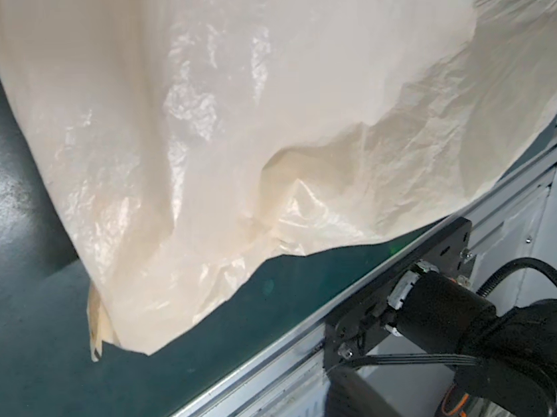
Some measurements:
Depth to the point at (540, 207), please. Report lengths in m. That's 0.67 meters.
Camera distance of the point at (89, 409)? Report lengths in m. Around 0.25 meters.
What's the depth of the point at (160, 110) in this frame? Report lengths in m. About 0.12 meters from the camera.
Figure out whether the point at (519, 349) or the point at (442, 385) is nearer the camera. It's the point at (519, 349).
